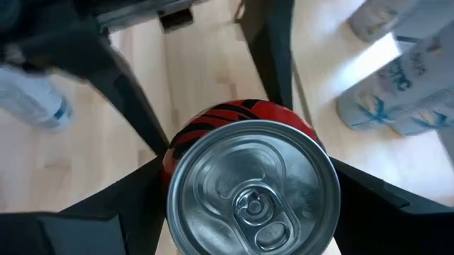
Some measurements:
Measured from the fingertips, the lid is 36 mm away.
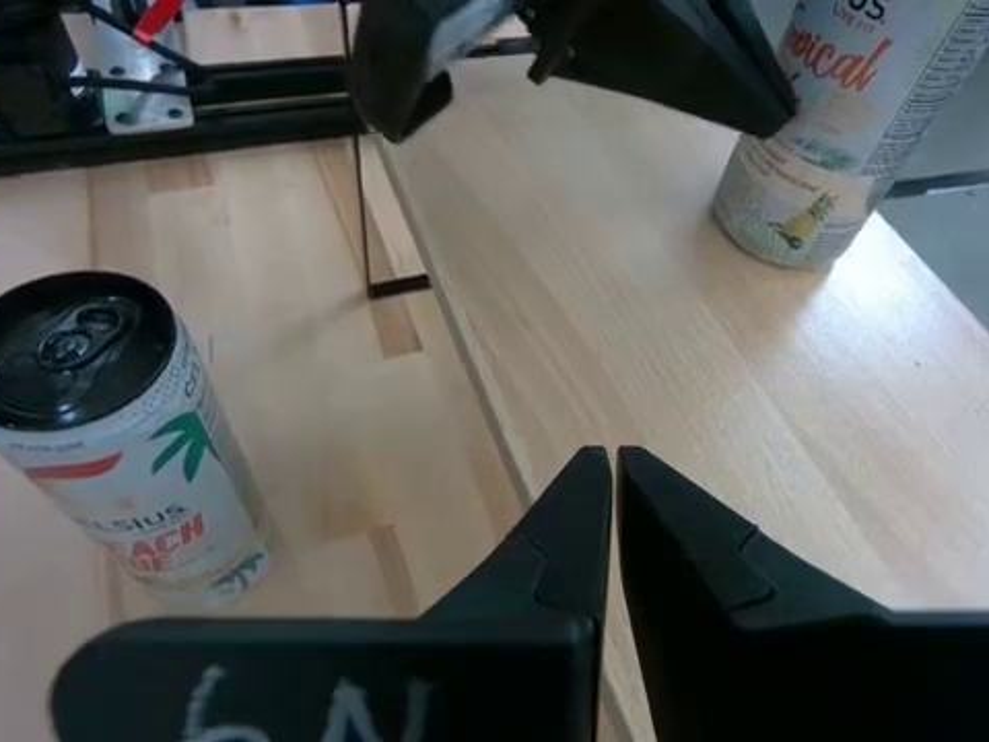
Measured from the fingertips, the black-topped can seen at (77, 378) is 157 mm away.
